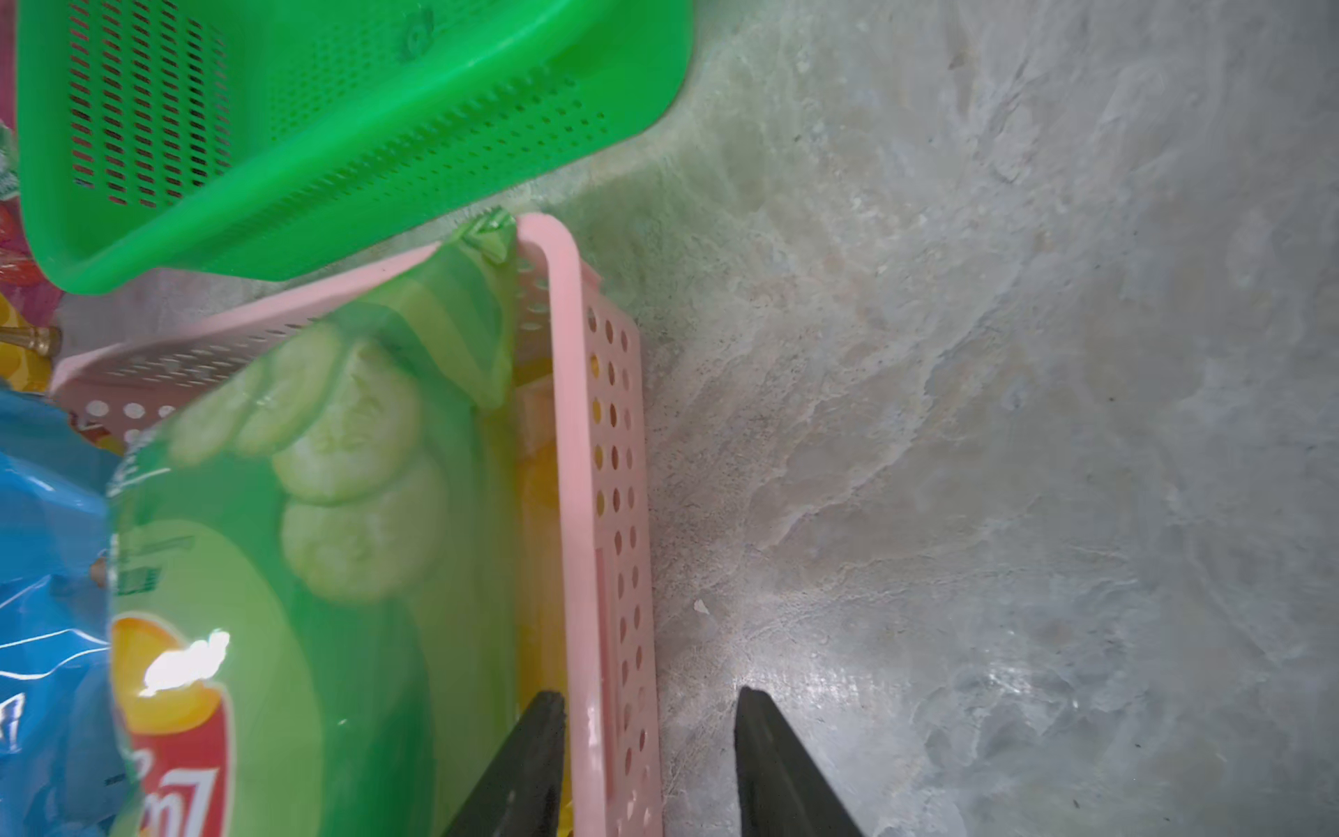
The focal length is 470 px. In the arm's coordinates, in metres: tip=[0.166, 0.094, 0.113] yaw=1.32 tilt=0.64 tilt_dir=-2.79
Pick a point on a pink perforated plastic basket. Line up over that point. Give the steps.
Pink perforated plastic basket: at (563, 434)
Spot straight below the gripper: (751, 589)
Offset right in the picture ~ -0.034 m
Offset up in the picture ~ 0.053 m
Picture right, in the arm's axes = (cos(yaw), sin(yaw)) = (cos(1.32), sin(1.32)) = (0.248, 0.969)
Picture up, in the arm's axes = (-sin(yaw), cos(yaw)) = (-0.969, 0.248)
Move = offset right * picture right + offset up * picture up = -0.034 * (0.248, 0.969) + 0.053 * (-0.969, 0.248) = (-0.060, -0.020) m
Goal = tip + move = (0.166, 0.094) + (-0.060, -0.020) = (0.106, 0.074) m
Distance to move = sqrt((-0.060)**2 + (-0.020)**2) = 0.063 m
Lined up to begin with (within 0.02 m)? 0.063 >= 0.02, so no
